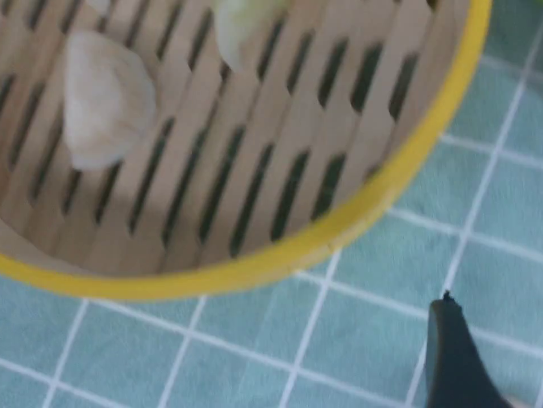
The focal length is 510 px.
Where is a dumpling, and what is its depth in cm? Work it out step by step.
Pixel: (109, 108)
Edges: (108, 166), (112, 40)
Size in pixels = sqrt((112 - 108)^2 + (166 - 40)^2) = 126 px
Real size ≈ 5.0 cm
Distance from the camera = focal length * real size / size in pixels = 510 * 5.0 / 126 = 20.2 cm
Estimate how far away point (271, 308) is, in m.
0.214
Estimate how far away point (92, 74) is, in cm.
19.6
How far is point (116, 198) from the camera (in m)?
0.203
